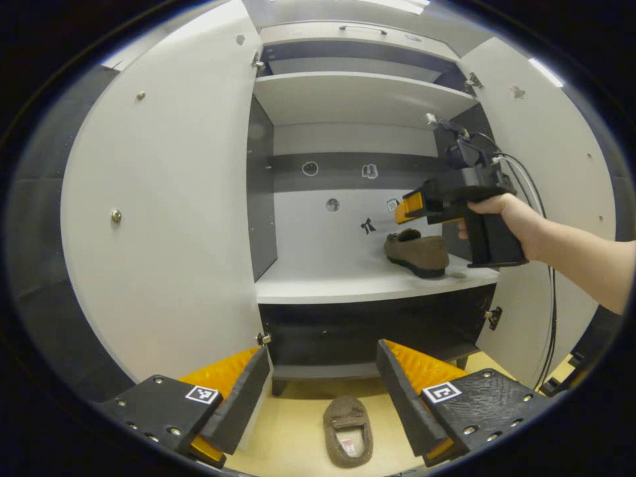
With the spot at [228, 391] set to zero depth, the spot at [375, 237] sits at 454 mm.
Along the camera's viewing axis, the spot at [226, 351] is 200 mm out.
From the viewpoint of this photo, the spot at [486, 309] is 328 mm away.
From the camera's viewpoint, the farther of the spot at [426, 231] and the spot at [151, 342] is the spot at [426, 231].
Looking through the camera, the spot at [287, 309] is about 556 mm away.
